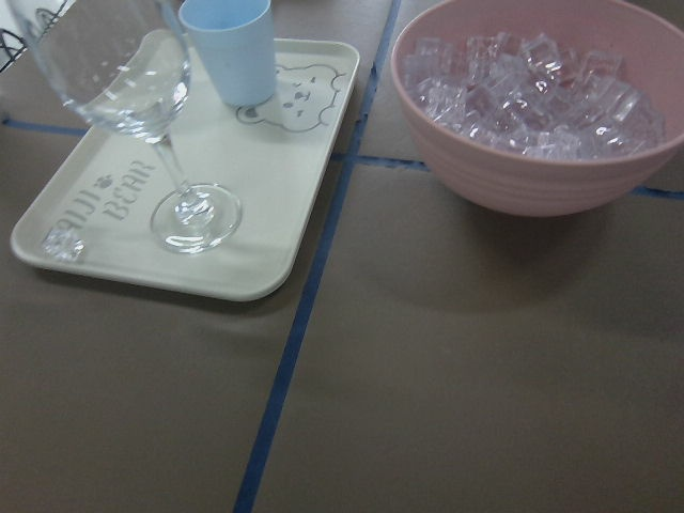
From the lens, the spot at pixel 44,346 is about 33.3cm away.
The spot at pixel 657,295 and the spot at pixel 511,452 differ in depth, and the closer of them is the spot at pixel 511,452.
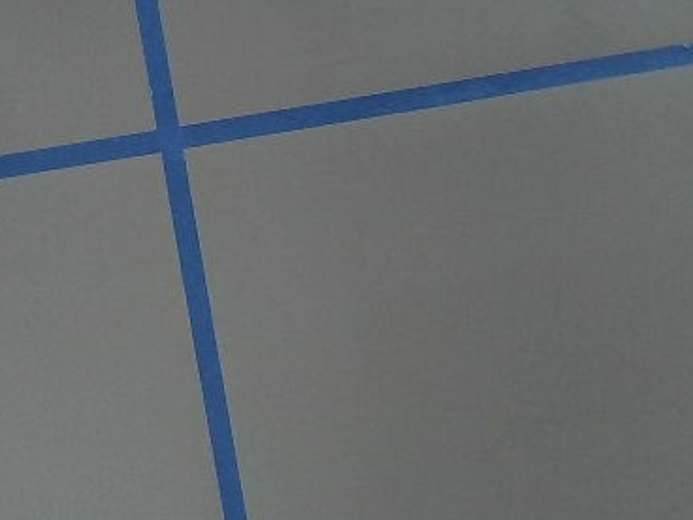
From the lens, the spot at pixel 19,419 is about 37.3cm away.
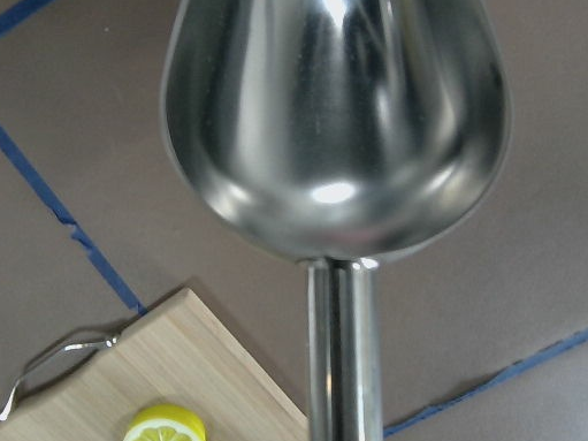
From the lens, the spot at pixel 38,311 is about 38.9cm away.
